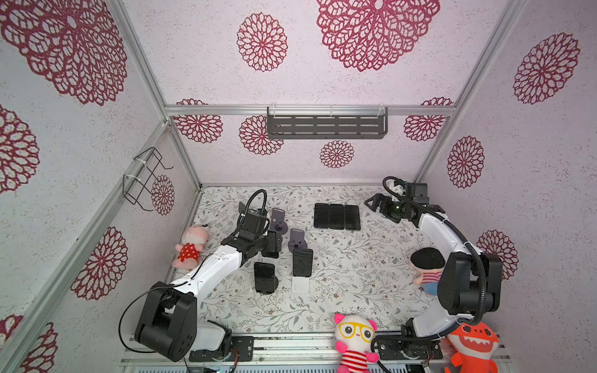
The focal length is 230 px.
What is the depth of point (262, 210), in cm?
78.4
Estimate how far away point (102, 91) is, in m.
0.66
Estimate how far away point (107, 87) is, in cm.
68.1
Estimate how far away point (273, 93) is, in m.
0.92
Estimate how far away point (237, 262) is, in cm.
59.1
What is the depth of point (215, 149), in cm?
111.5
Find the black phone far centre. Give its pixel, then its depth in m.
(322, 211), 1.130 m
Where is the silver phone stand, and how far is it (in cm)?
(275, 261), 94.7 cm
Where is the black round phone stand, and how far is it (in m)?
(276, 282), 0.901 m
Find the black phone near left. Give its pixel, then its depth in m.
(265, 280), 0.973 m
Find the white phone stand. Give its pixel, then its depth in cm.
(299, 285), 89.2 cm
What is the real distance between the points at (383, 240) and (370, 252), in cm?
9.3
